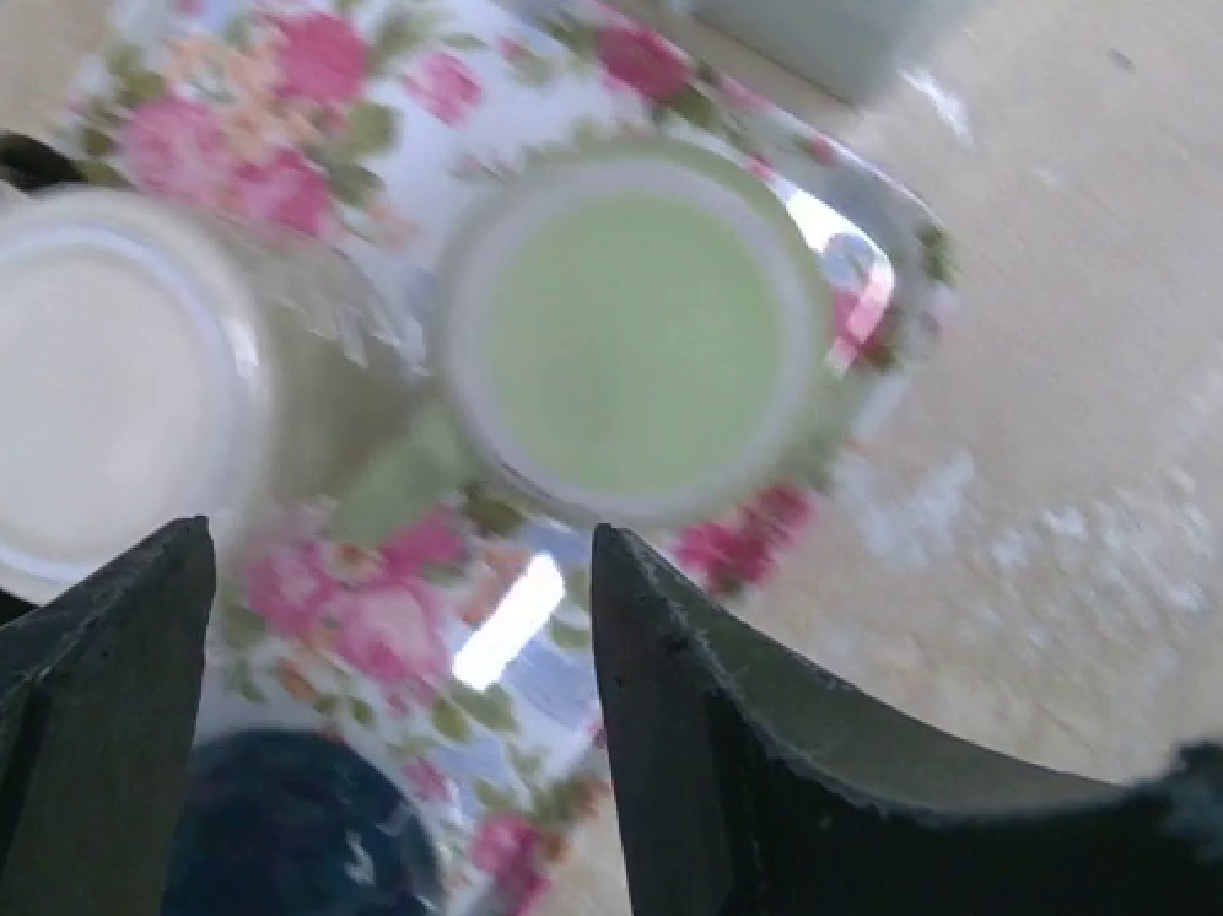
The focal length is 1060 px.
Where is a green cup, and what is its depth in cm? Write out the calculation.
Position in the image: (629, 330)
Edge pixels: (568, 150), (587, 523)
Size in the image = √((587 - 568)² + (523 - 150)²) = 373 px
Physical size ≈ 5.8 cm
Distance from the camera = focal length × physical size / size in the image = 1060 × 5.8 / 373 = 16.5 cm
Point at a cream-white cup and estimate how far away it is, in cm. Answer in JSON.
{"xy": [77, 379], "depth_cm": 20.0}
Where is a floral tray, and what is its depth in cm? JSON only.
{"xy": [322, 60], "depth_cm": 27.6}
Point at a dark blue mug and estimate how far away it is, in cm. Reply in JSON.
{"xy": [298, 858], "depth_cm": 23.9}
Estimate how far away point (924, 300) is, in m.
0.243
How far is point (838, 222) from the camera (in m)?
0.254
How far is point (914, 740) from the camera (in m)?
0.077
